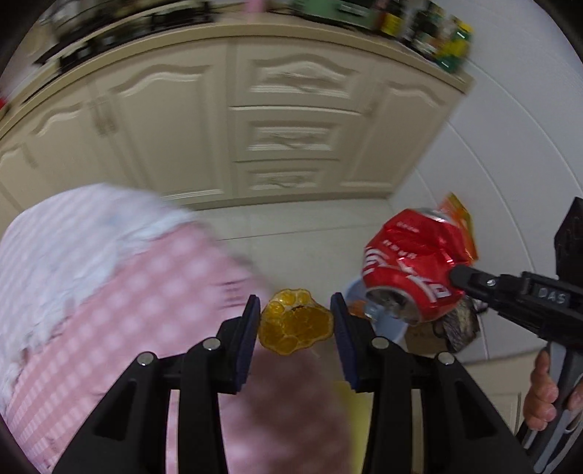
the orange peel at (296,323) depth estimate ... 4 inches.
camera range to point (266,53) ... 17 inches.
range to the can at (413,270) ... 6 inches.
front-most of point (133,287), point (276,400) ... Point (276,400).
closer to viewer point (260,370) vs point (192,235) ... Point (260,370).
point (341,209) observed depth ... 44 inches.
point (363,310) depth ... 31 inches.
